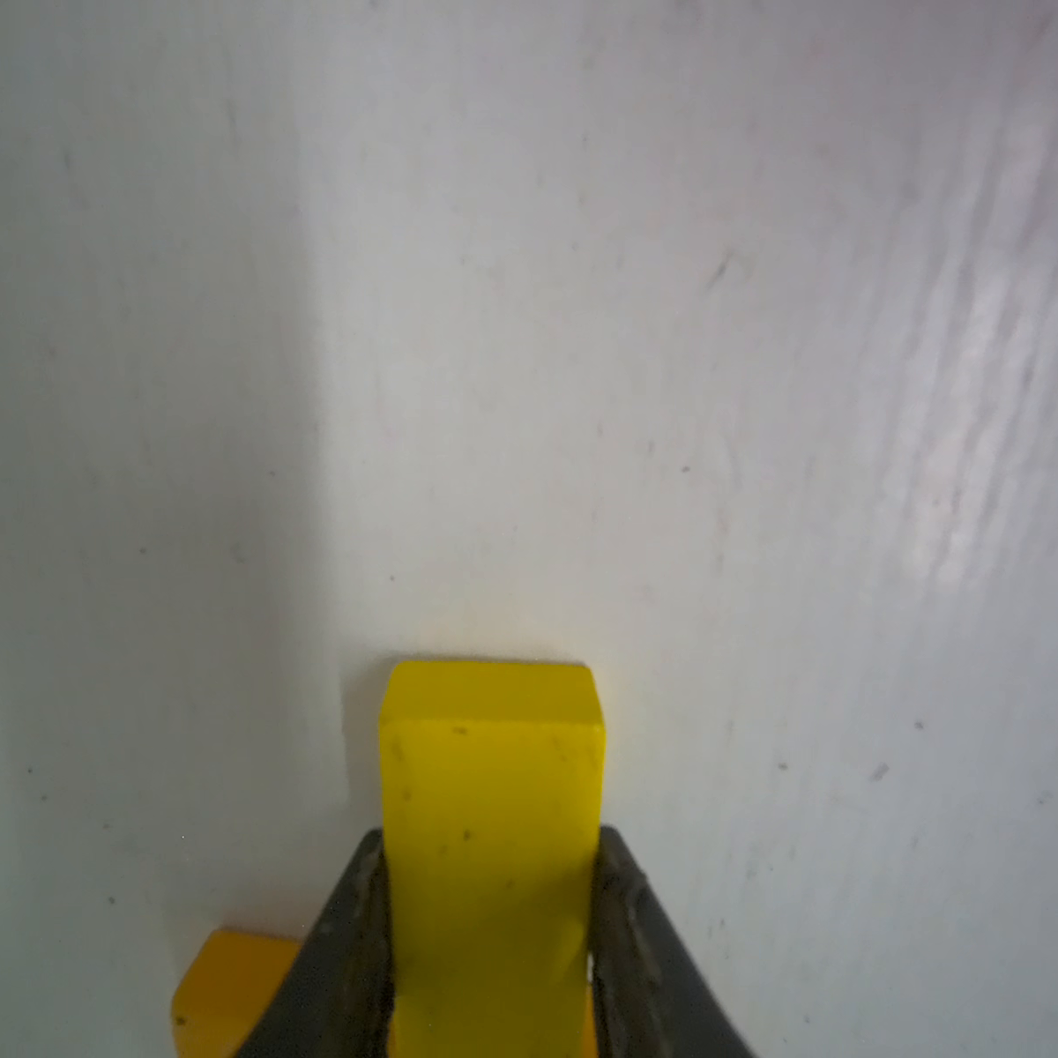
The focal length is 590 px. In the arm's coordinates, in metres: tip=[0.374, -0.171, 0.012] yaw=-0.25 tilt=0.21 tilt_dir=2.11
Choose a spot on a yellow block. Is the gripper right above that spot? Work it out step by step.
Yellow block: pixel (487, 778)
Going straight down, the gripper lands at: (496, 857)
Error right in the image ≈ 0.000 m
Error up in the image ≈ 0.023 m
Image right, in the arm's axes = (cos(yaw), sin(yaw)) = (cos(-0.25), sin(-0.25)) = (0.969, -0.247)
Image up, in the arm's axes = (-sin(yaw), cos(yaw)) = (0.247, 0.969)
Move = error right × image right + error up × image up = 0.000 × (0.969, -0.247) + 0.023 × (0.247, 0.969) = (0.006, 0.022) m
Target = tip + move = (0.374, -0.171) + (0.006, 0.022) = (0.380, -0.149) m
Length of the move = √(0.006² + 0.022²) = 0.023 m
Lined up (within 0.02 m)? 0.023 ≥ 0.02, so no
